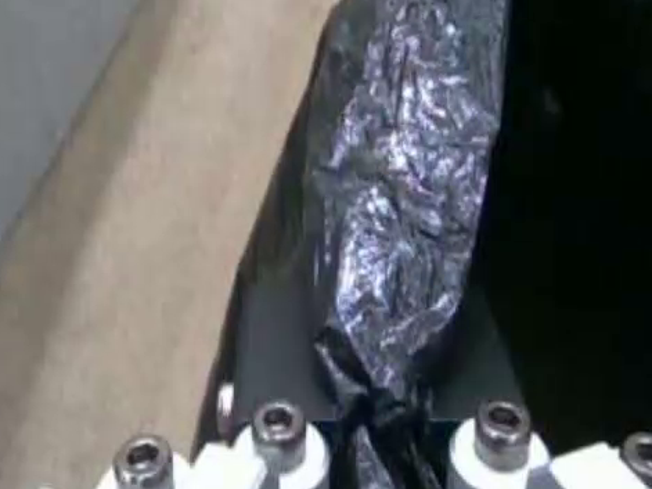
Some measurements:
Is the black liner located at <379, 445> more in the foreground than the point at <148, 243>?
Yes.
distance camera the point at <98, 11>
25.6 inches.
From where this photo was taken, how far away is the point at <627, 4>?
5.8 inches.
How far into the scene is the point at <494, 81>, counting from the camera?
4.4 inches.
Measure the point at <627, 4> to the black liner located at <379, 445>, straight line.
3.9 inches.
